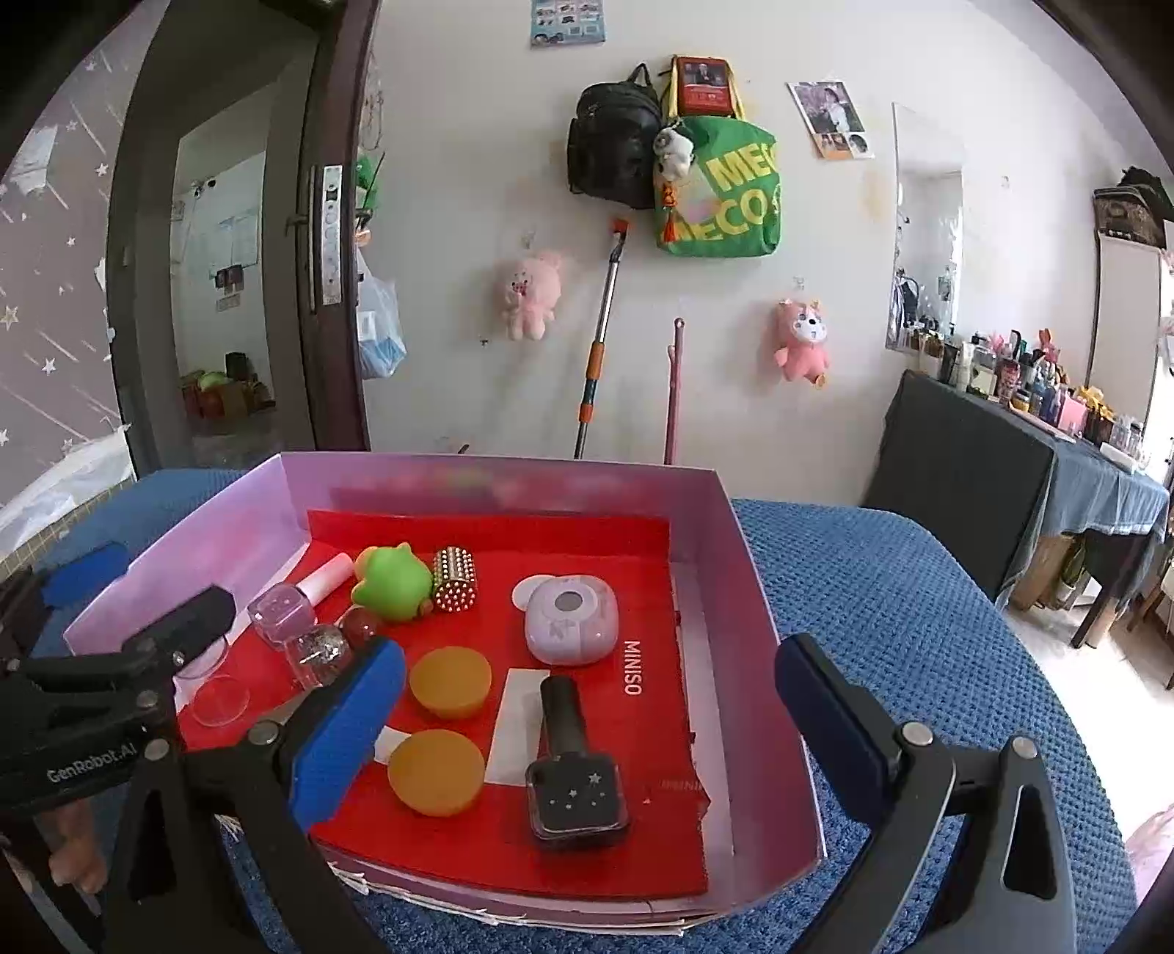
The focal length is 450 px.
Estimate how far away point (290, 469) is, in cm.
28.3
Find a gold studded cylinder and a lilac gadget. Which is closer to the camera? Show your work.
Gold studded cylinder: pixel (456, 579), depth ≈ 23.6 cm
Lilac gadget: pixel (571, 621), depth ≈ 20.7 cm
Compare the depths: 20.7 < 23.6
Answer: lilac gadget
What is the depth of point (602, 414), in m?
1.282
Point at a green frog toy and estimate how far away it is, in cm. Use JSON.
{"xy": [392, 579], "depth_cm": 22.3}
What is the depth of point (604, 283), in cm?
110.4
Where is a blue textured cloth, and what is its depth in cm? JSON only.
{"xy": [916, 624], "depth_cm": 23.1}
